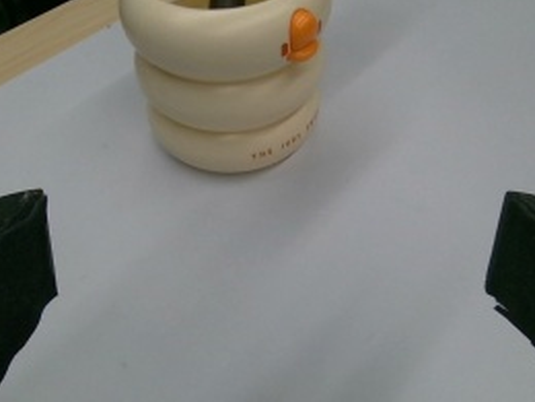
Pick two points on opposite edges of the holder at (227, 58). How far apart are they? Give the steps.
Real span ~ 9.2 cm
Opposite edges: (136, 64), (322, 64)
Apparent span = 322 - 136 = 186 px
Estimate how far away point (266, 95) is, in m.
0.211
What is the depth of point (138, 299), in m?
0.216
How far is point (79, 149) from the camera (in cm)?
27.9
